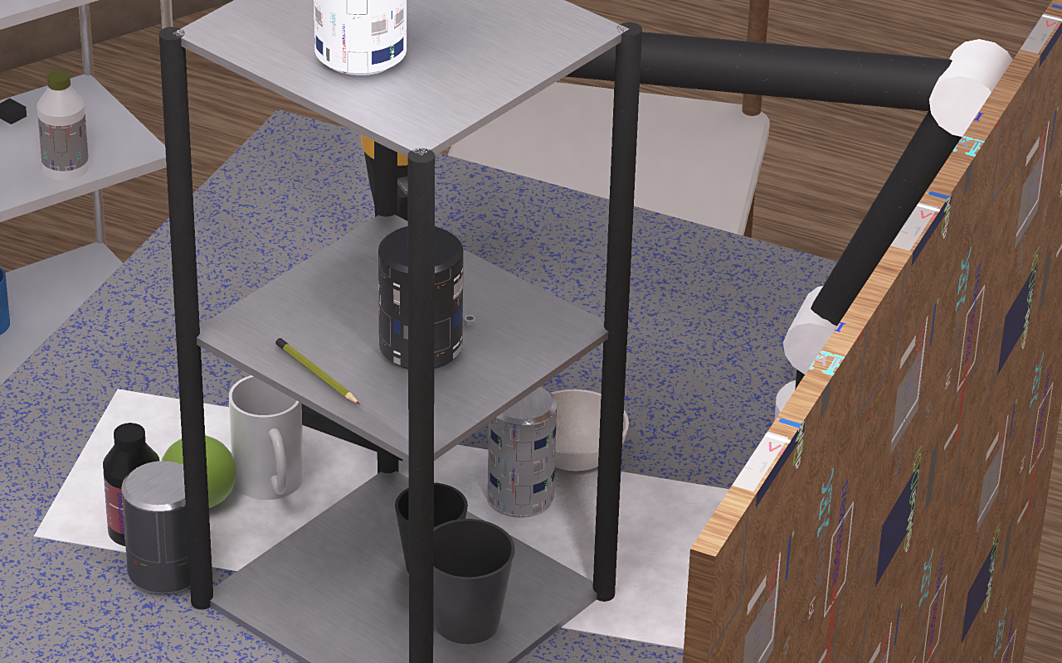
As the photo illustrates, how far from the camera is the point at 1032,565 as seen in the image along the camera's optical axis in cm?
359.3

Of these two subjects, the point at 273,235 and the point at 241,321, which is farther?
the point at 273,235

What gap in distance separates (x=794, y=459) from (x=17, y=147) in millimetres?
2069

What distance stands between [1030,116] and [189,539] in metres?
0.874

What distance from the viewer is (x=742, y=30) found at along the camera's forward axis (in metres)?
5.710

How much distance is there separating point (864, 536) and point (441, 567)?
1.441 ft

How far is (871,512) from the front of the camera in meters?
2.746

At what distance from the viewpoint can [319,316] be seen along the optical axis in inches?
112.12

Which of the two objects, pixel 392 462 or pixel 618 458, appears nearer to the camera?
pixel 618 458

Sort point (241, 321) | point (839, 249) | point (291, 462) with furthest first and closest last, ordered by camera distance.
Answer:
1. point (839, 249)
2. point (291, 462)
3. point (241, 321)

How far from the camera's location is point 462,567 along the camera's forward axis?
9.794 ft

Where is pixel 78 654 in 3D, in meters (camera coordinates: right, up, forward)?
(-0.422, -0.302, 2.950)

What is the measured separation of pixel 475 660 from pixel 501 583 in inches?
3.17

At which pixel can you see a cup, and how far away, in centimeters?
[470,578], 289.5 centimeters

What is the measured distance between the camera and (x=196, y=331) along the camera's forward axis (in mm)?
2814

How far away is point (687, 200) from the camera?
443.4 centimetres

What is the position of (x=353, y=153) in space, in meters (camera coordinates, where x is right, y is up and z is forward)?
(-0.204, 0.205, 3.650)

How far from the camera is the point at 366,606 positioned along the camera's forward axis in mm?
2999

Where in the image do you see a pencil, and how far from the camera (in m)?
[315, 370], 2.772 m
